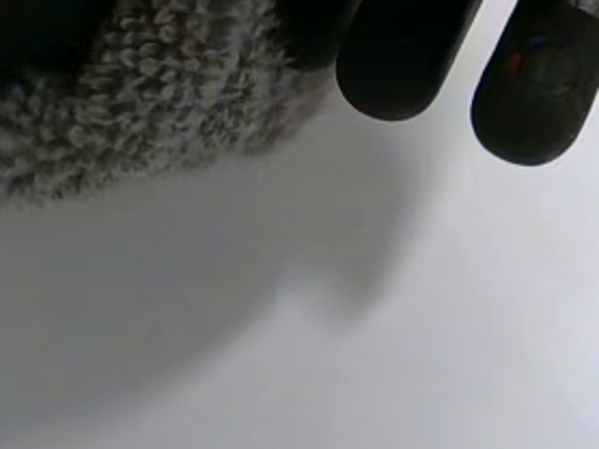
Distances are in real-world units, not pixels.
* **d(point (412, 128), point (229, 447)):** 8 cm
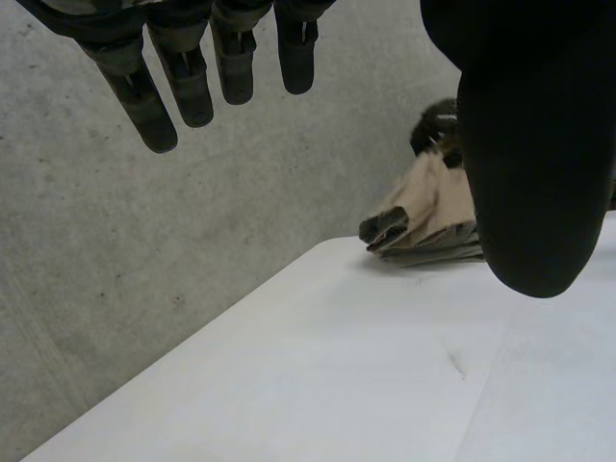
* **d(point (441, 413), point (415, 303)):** 21 cm
